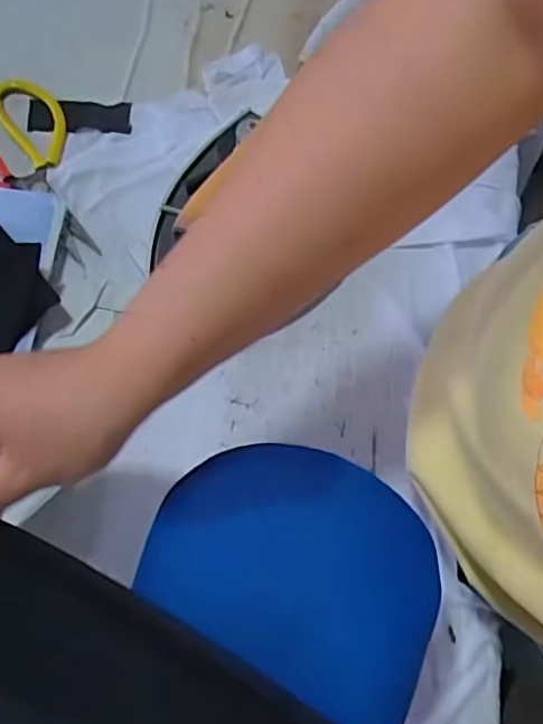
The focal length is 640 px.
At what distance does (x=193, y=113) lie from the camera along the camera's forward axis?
548mm

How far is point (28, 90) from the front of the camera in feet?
1.739

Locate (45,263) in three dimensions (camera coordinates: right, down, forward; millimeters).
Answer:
(-164, -71, 458)

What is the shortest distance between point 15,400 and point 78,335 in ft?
0.696

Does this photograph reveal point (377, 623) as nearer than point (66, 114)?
Yes

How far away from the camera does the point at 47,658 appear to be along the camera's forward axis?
10.46 inches

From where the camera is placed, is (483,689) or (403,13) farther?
(483,689)

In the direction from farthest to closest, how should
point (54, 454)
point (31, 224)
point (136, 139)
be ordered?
1. point (136, 139)
2. point (31, 224)
3. point (54, 454)

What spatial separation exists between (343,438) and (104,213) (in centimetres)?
25.1

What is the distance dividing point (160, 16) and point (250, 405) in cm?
36.9

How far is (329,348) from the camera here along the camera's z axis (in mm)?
480

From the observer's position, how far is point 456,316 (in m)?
0.410

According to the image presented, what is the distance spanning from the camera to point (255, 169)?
0.816 ft

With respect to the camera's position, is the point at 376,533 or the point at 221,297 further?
the point at 376,533

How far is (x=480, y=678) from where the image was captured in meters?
0.403

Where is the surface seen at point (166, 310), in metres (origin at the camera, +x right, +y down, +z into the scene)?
(-0.042, -0.020, 0.252)

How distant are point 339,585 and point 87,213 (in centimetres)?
34.3

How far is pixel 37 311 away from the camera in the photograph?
1.460 ft

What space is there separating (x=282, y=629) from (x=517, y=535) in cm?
12.6

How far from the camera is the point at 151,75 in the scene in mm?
597

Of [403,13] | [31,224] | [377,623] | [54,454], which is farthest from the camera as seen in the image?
[31,224]

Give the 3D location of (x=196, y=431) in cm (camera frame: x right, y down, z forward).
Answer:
(-5.3, 4.9, 44.3)

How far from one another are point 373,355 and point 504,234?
140 mm
